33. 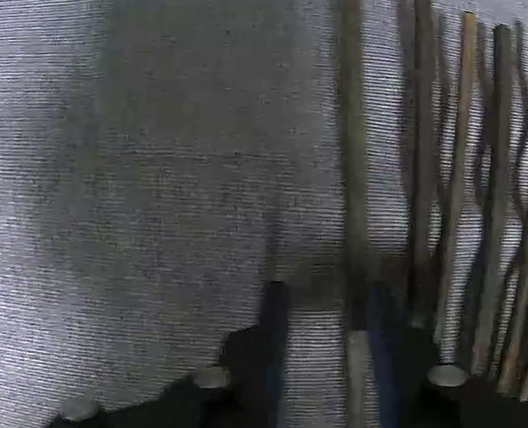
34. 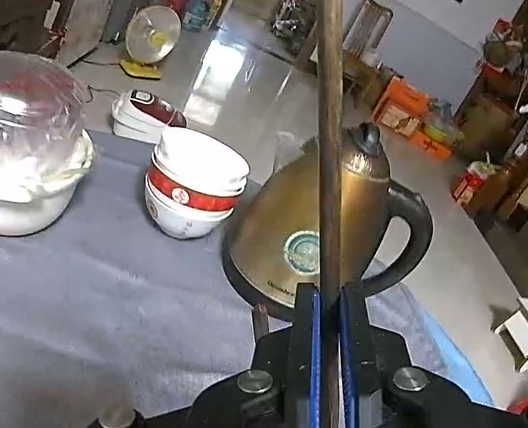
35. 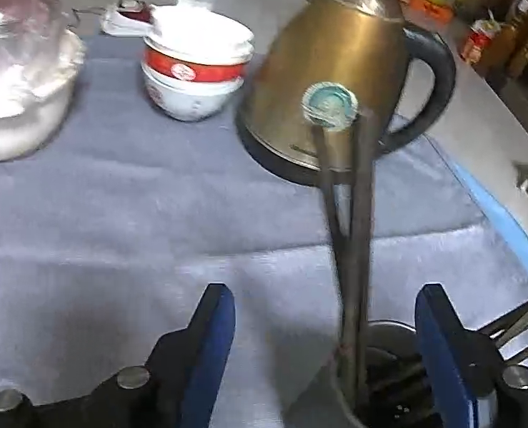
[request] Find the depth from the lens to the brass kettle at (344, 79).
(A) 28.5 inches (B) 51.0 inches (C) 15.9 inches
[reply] (C)
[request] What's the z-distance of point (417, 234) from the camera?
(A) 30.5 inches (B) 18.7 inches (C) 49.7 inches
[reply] (B)
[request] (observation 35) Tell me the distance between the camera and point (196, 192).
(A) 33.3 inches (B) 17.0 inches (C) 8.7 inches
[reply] (B)
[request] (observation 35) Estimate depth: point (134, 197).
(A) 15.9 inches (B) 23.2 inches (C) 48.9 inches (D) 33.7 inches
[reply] (A)
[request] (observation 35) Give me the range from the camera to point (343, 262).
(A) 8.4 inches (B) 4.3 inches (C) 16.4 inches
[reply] (A)
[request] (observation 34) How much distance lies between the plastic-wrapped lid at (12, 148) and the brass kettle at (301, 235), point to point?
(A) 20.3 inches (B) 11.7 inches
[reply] (B)
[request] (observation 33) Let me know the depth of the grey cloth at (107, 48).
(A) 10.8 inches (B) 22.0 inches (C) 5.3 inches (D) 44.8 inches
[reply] (C)
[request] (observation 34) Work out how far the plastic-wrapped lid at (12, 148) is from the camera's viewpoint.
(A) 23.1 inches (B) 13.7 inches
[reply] (B)
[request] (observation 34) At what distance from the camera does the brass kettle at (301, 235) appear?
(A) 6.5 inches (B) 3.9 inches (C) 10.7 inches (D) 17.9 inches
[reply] (D)
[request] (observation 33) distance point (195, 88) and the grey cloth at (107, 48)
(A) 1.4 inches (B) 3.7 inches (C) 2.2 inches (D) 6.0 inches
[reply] (A)
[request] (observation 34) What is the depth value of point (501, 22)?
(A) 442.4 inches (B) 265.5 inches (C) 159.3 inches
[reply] (C)
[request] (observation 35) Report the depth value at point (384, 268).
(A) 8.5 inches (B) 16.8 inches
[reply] (B)
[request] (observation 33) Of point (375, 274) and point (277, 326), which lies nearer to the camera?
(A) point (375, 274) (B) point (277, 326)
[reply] (B)
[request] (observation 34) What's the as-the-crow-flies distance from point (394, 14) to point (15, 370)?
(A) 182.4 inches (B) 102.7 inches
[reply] (A)
